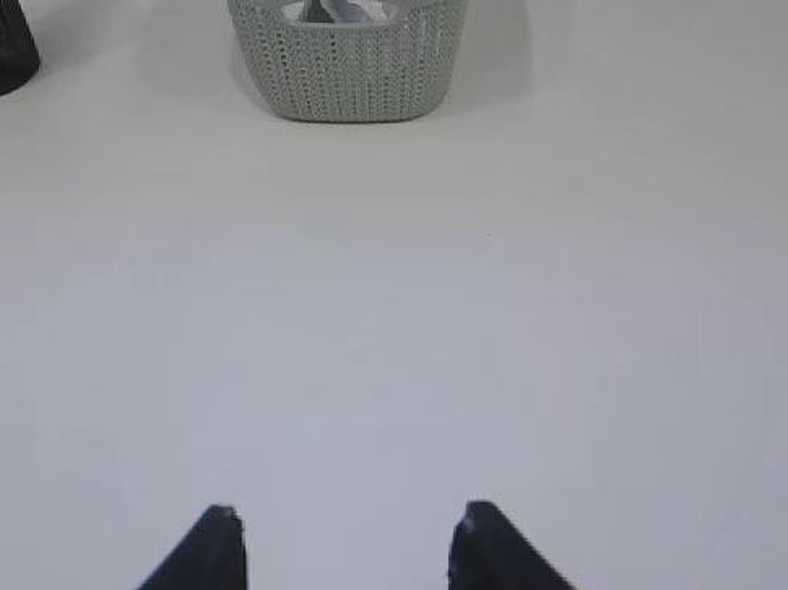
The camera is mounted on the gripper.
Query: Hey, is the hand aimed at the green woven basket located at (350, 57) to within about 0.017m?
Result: no
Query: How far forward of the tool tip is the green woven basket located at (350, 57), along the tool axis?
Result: Around 16.3in to go.
